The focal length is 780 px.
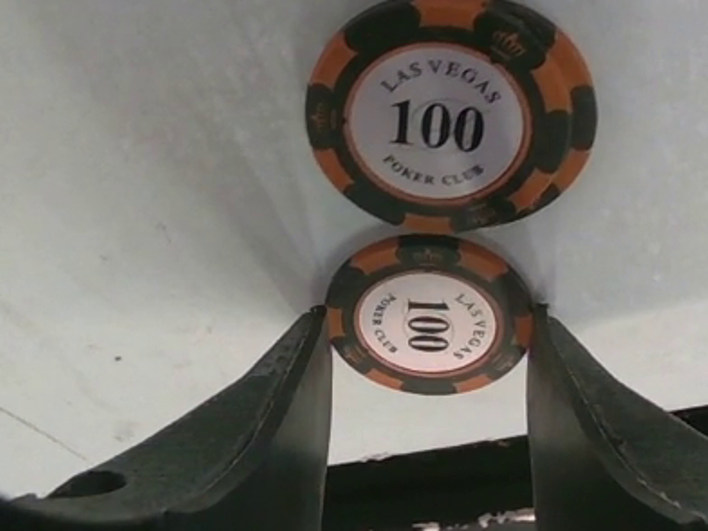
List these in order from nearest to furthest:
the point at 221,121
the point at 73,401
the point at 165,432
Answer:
the point at 165,432 < the point at 221,121 < the point at 73,401

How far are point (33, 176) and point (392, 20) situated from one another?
72 millimetres

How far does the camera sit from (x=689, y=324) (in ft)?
0.47

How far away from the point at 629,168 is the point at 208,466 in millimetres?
81

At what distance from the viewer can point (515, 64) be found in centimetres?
10.8

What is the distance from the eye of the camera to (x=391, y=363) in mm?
155

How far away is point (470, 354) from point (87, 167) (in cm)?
7.7

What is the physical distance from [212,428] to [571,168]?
2.62 inches

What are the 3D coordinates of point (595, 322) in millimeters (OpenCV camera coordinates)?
(46, 11, 146)

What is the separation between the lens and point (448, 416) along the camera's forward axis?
0.17m

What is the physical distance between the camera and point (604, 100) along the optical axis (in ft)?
0.38

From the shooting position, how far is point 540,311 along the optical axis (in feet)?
0.45

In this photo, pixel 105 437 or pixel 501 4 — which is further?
pixel 105 437

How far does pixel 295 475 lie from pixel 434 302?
55mm

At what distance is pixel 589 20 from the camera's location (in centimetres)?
10.7

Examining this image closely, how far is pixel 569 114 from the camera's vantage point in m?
0.11

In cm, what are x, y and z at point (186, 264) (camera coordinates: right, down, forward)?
(-3.1, 0.0, 15.0)

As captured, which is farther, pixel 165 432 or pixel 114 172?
pixel 114 172

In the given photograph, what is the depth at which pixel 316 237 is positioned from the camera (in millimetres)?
141

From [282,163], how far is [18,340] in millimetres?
77

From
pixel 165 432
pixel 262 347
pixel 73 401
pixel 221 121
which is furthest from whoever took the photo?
pixel 73 401

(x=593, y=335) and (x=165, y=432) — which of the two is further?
(x=593, y=335)

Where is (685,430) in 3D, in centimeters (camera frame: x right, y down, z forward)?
(3.9, 1.9, 8.8)
